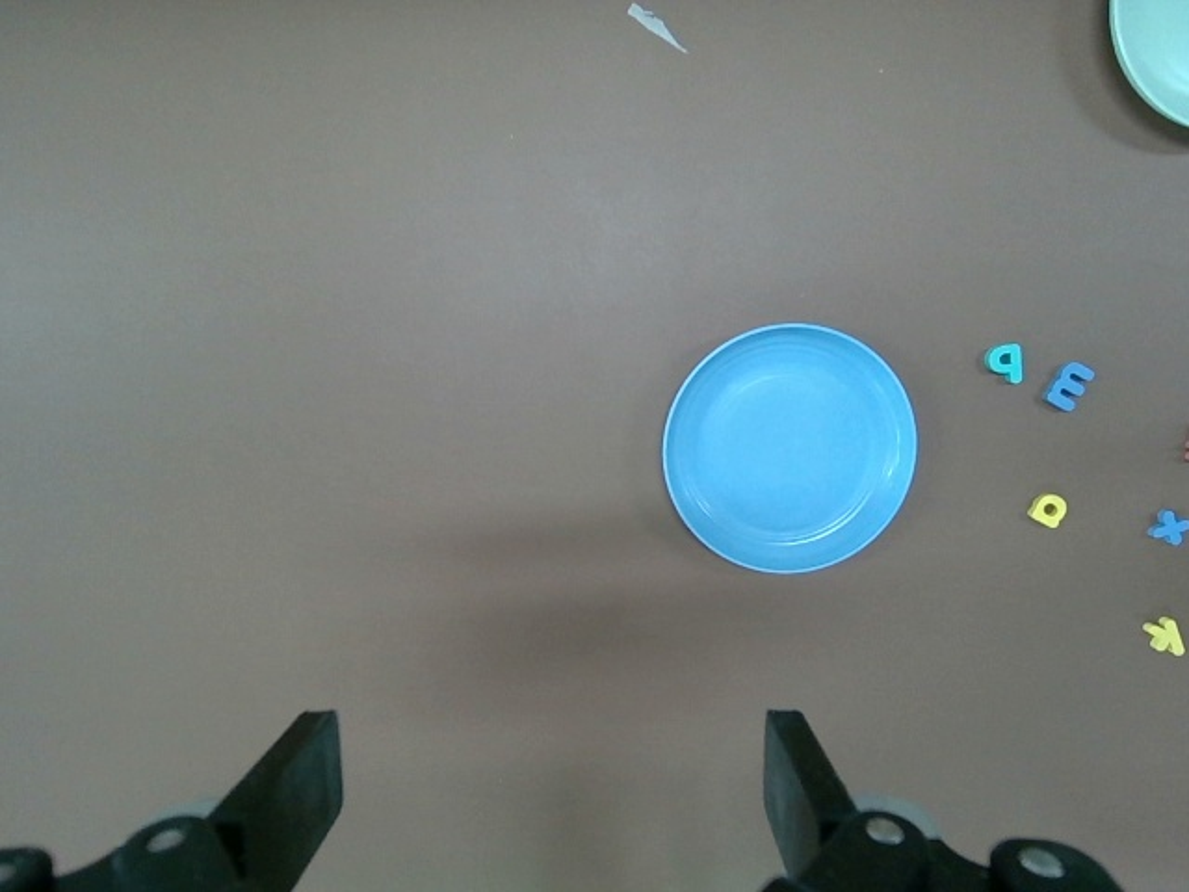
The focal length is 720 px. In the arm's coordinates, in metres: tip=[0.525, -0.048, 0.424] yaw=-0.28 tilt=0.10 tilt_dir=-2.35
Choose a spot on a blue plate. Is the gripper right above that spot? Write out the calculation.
Blue plate: pixel (790, 432)
Spot straight below the gripper: (611, 440)
Gap right in the picture ≈ 0.143 m
Gap up in the picture ≈ 0.006 m
Picture right, in the arm's axes = (cos(yaw), sin(yaw)) = (cos(-0.28), sin(-0.28)) = (0.961, -0.276)
Picture up, in the arm's axes = (-sin(yaw), cos(yaw)) = (0.276, 0.961)
Move = gap right × picture right + gap up × picture up = 0.143 × (0.961, -0.276) + 0.006 × (0.276, 0.961) = (0.139, -0.034) m
New position = tip + move = (0.525, -0.048) + (0.139, -0.034) = (0.664, -0.082) m
Length of the move = √(0.139² + (-0.034)²) = 0.143 m
Lined up (within 0.02 m)? 0.143 ≥ 0.02, so no
